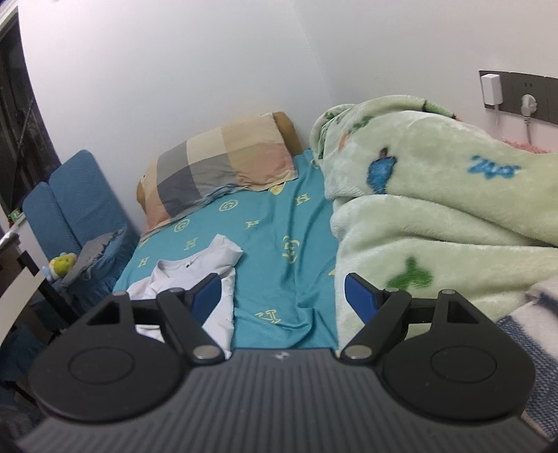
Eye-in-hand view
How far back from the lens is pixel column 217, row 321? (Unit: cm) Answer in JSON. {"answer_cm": 40.7}
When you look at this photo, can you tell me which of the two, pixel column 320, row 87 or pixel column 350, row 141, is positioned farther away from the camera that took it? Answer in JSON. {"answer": "pixel column 320, row 87"}
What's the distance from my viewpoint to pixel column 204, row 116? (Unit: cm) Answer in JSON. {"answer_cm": 121.0}
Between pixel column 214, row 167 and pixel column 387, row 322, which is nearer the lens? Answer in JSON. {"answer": "pixel column 387, row 322"}
